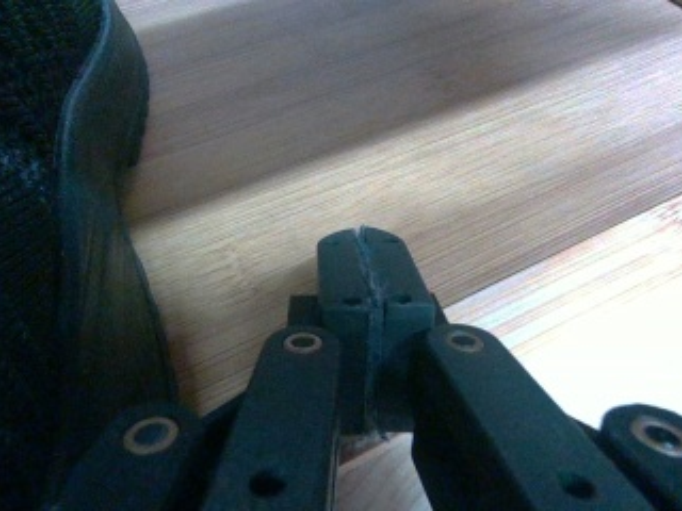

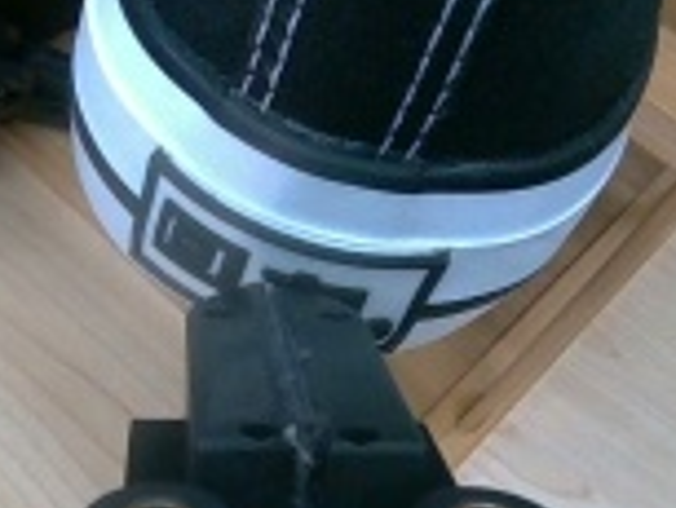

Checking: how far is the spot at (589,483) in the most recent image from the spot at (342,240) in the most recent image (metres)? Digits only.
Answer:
0.253
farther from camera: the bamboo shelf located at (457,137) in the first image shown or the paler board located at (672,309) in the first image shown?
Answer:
bamboo shelf
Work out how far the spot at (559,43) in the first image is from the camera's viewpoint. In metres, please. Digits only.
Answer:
0.175
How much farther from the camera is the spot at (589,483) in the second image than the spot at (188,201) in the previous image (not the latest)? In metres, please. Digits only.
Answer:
0.226
